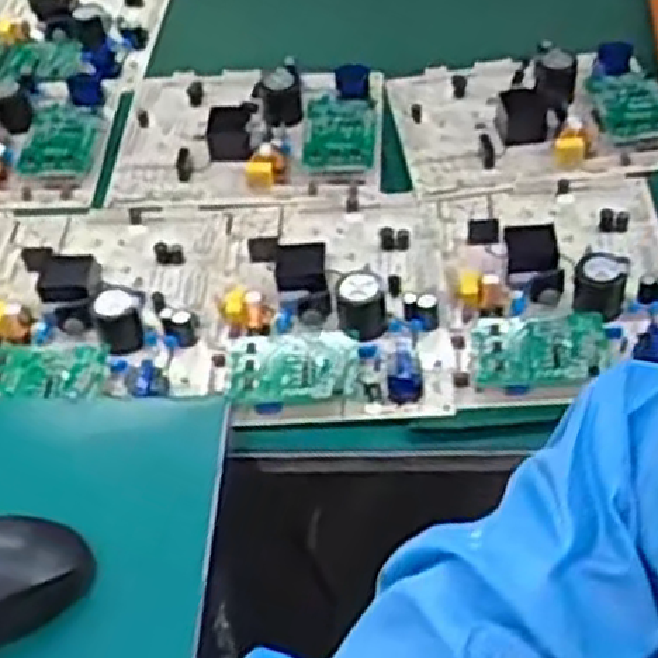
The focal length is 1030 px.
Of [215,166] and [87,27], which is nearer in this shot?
[215,166]

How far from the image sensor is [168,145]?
75.4 centimetres

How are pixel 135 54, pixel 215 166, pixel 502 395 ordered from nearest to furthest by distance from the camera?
1. pixel 502 395
2. pixel 215 166
3. pixel 135 54

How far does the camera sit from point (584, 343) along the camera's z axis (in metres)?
0.573

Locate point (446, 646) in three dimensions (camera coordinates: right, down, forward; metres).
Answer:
(0.041, 0.109, 0.350)

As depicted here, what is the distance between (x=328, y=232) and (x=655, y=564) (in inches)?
14.13

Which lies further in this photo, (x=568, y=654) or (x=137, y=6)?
(x=137, y=6)

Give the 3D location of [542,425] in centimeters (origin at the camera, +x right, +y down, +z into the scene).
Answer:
(11.6, 5.2, 55.4)

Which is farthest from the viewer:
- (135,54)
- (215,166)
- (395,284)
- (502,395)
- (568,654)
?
(135,54)

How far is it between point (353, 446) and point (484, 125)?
0.296m

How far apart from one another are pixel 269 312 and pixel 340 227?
0.093 metres

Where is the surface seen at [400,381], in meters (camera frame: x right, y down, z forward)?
(0.039, 0.029, 0.565)

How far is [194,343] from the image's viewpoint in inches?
24.01

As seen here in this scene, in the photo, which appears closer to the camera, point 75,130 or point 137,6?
point 75,130

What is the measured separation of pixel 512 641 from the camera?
0.355 m

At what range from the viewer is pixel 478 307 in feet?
1.982

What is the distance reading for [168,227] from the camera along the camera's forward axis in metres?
0.686

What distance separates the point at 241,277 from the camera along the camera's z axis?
0.651 metres

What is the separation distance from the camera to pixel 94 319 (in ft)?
1.998

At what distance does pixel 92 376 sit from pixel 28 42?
1.297 feet

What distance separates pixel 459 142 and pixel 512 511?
14.97 inches

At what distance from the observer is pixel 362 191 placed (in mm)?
694

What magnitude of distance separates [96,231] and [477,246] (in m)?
0.251
